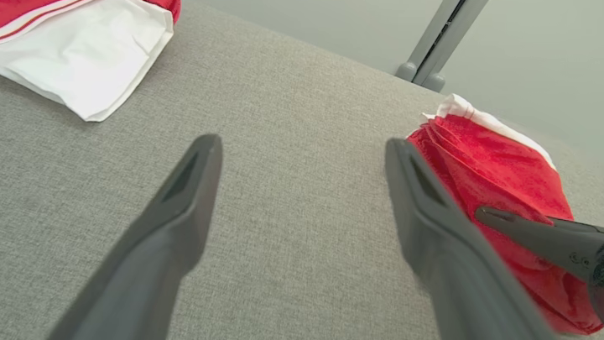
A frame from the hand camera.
Ranking the garment @ 492,162 and pixel 167,48 by distance from the camera, which comes out farther?
pixel 167,48
Determine whether pixel 108,331 is positioned at a distance of less than 4 centimetres from the camera.
no
Work out how far pixel 6,79 is from the camera's viewpoint. Roughly is fine. Spell it out.
twenty-nine centimetres
Measure the straight-line distance from the garment @ 492,162 to pixel 6,79. Roughly is fine. Spell it out.
thirty-seven centimetres
Tell me how far it is between pixel 178,211 and pixel 219,313. Roughly is fine. Spell it out.
seventeen centimetres
Depth to pixel 219,313, please. Roughly is fine. Spell it out.
twenty-three centimetres
please estimate depth for pixel 146,279
Roughly is fine. Spell it out.
seven centimetres
